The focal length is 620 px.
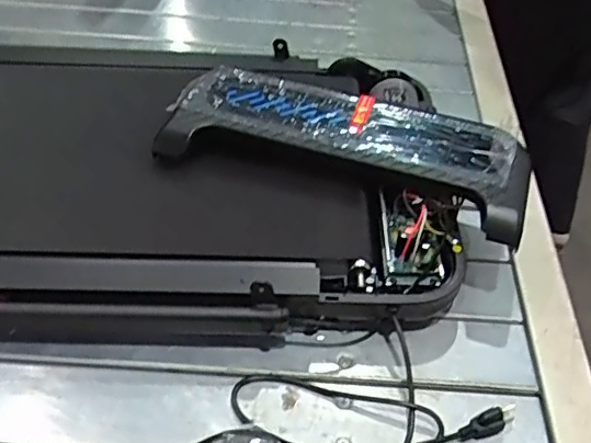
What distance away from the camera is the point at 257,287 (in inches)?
27.90

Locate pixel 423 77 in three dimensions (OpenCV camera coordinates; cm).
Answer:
(24.6, -27.6, 117.3)

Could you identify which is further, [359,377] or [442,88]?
[442,88]

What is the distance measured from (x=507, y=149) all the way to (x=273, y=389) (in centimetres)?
42.7

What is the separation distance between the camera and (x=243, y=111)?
0.877m

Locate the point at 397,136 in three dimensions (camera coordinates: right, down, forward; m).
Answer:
(0.140, -0.117, 0.842)

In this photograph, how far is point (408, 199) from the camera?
82.0cm

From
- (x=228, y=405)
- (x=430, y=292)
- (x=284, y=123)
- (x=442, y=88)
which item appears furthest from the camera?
(x=442, y=88)

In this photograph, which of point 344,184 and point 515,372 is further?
point 344,184

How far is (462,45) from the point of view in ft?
4.058

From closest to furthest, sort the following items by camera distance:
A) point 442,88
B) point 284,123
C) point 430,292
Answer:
1. point 430,292
2. point 284,123
3. point 442,88

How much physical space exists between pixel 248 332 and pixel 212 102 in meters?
0.365

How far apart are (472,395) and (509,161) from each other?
0.299 meters

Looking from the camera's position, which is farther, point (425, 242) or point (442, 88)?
point (442, 88)

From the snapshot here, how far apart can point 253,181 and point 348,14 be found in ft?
2.288

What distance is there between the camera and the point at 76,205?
856 millimetres

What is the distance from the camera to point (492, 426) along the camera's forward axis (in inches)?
26.55

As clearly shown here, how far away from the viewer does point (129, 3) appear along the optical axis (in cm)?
145.8

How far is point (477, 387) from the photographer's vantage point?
733 millimetres

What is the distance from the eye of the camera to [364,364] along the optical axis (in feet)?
2.473

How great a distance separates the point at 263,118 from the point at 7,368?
448mm

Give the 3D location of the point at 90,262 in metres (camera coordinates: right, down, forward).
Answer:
(-0.251, 0.050, 0.767)

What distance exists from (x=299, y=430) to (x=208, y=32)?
0.994 metres
